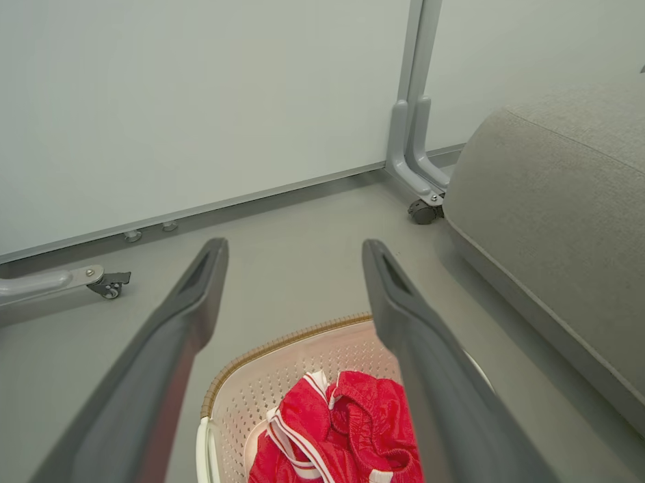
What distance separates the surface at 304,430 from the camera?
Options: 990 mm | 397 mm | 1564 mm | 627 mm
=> 397 mm
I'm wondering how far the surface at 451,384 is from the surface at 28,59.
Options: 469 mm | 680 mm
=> 680 mm
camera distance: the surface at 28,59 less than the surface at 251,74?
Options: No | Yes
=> Yes
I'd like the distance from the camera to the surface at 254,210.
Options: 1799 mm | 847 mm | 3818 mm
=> 847 mm
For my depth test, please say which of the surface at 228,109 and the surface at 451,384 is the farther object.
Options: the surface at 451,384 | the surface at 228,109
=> the surface at 228,109
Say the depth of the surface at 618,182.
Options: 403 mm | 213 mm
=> 403 mm
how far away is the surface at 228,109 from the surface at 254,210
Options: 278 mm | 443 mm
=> 278 mm
